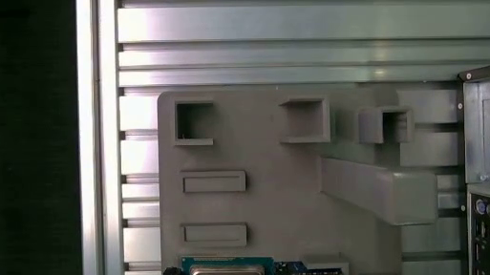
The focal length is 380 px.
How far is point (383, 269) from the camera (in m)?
0.341
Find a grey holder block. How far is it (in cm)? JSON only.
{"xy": [401, 197], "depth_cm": 20.0}
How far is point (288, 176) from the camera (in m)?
0.338
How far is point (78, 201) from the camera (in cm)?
118.2
